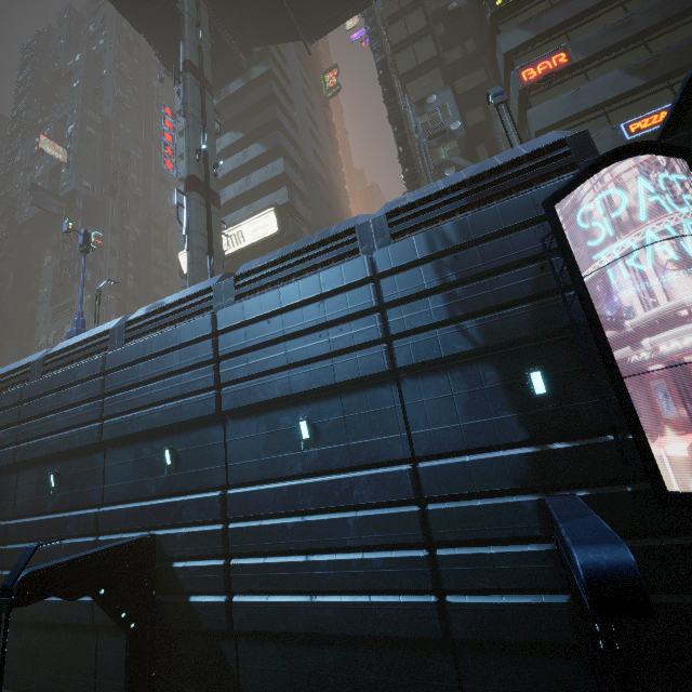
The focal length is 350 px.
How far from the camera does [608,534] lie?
439cm

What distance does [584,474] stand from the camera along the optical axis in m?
7.04

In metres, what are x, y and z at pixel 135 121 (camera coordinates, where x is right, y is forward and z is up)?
(-33.01, 54.31, 35.22)

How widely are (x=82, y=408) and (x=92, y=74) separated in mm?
64918

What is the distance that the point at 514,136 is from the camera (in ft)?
71.4

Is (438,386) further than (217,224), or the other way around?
(217,224)

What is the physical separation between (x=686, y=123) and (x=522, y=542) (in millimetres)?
9793

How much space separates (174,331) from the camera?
1294cm

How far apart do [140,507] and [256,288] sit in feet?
28.0

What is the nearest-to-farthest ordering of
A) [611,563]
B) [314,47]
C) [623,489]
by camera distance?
1. [611,563]
2. [623,489]
3. [314,47]

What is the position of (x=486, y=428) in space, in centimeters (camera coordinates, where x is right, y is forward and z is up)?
(329, 814, -195)

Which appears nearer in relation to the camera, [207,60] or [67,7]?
[207,60]

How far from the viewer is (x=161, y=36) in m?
28.5

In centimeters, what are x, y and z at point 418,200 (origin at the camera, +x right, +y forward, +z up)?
(220, 1041, 437)

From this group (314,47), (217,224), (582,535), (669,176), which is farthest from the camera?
(314,47)

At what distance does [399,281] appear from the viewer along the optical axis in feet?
31.5

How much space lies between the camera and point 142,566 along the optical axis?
10.7 m

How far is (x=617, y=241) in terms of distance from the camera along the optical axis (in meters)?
7.64

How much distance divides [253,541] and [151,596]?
13.5 feet

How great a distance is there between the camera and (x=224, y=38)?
29.5 metres

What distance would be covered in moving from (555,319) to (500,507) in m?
4.35

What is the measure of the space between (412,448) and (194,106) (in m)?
23.4

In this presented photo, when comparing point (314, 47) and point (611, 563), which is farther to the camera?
point (314, 47)
